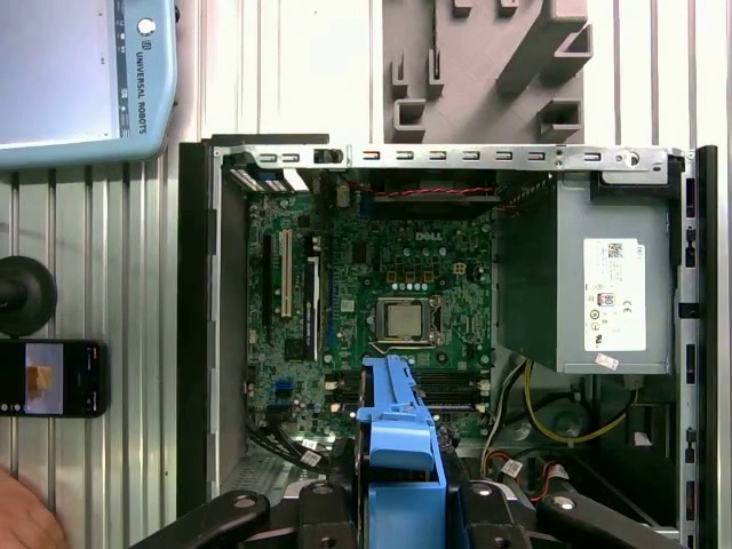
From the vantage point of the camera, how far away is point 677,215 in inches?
11.90

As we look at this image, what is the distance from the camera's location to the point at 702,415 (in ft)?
0.976

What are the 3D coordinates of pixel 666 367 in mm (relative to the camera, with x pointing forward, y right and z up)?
(308, 207, -61)

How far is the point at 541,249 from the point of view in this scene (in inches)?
13.35

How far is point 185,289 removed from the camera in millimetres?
298

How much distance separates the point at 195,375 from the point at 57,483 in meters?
0.311

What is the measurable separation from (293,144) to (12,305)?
356mm

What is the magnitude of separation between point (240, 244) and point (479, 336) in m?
0.250

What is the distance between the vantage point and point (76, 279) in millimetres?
471

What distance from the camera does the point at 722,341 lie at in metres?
0.457

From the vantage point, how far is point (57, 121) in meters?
0.442

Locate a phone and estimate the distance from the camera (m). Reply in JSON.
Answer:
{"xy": [50, 378], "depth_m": 0.457}

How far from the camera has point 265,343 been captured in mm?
450

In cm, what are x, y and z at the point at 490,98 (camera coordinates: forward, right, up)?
(46.2, 12.7, 18.5)

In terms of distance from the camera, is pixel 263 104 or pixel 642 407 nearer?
pixel 642 407

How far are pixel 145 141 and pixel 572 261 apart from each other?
0.393 m

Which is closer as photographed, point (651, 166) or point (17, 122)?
point (651, 166)

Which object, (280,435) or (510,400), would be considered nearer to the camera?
(280,435)
